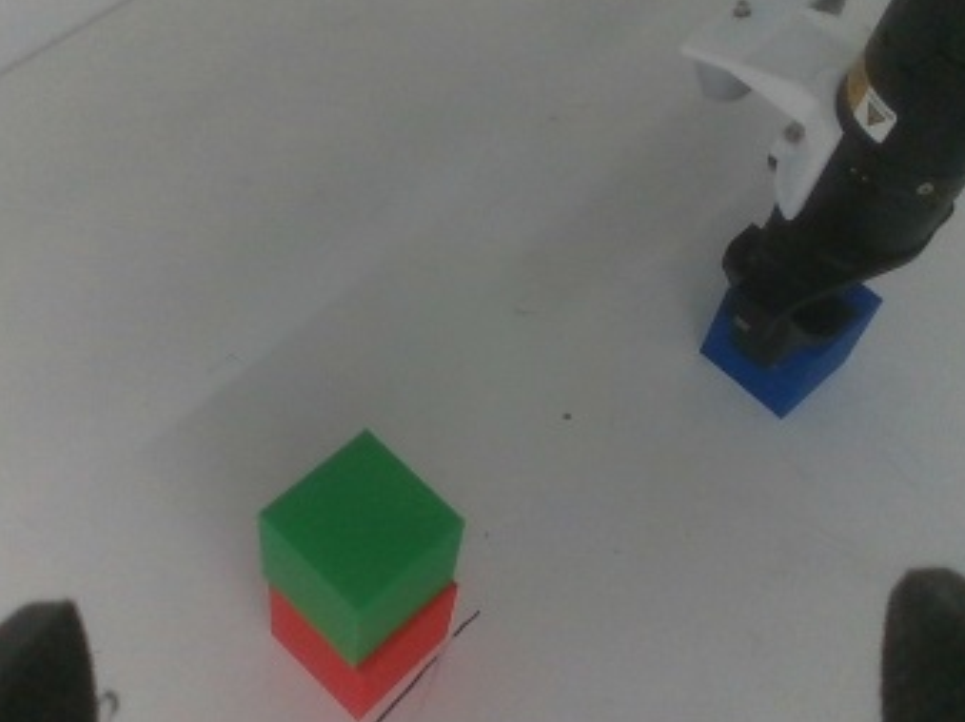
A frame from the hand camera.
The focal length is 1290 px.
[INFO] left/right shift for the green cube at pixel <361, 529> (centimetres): left: 3.5
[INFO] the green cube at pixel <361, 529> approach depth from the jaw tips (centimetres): 27.5
